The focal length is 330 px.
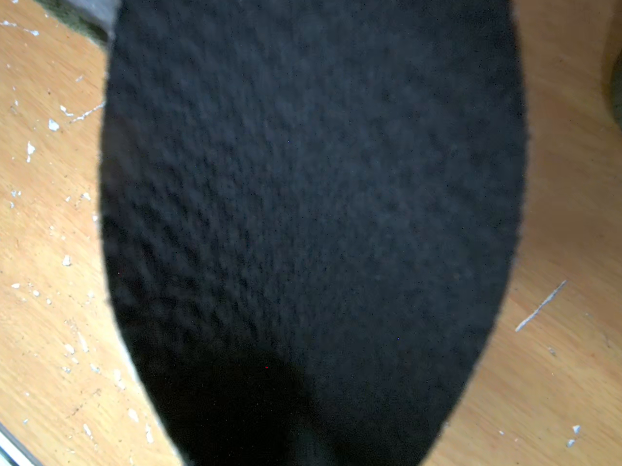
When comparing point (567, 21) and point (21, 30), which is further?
point (21, 30)

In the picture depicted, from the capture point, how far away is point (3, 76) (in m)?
0.21

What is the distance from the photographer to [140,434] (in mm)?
214

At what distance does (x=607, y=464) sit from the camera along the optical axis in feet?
0.56

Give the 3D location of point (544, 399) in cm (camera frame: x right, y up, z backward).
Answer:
(11.6, -7.9, -17.3)

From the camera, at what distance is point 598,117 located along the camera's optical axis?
0.533 feet

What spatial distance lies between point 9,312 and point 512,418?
0.34 meters

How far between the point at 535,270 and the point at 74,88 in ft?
0.94

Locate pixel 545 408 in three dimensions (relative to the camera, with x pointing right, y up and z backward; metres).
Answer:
(0.116, -0.083, -0.173)

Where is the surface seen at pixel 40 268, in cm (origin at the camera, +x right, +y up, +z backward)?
(-20.0, -2.4, -21.9)

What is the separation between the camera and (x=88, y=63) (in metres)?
0.20

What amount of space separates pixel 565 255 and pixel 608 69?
7.8cm

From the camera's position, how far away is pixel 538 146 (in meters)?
0.17

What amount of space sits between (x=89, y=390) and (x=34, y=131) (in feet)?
0.58

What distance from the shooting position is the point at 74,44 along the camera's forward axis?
7.91 inches

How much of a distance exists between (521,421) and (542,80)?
0.512ft

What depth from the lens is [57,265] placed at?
0.22m

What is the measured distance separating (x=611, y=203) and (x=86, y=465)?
14.22 inches

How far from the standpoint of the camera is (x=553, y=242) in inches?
6.61

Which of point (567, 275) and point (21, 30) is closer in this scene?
point (567, 275)

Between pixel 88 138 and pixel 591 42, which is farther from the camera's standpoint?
pixel 88 138
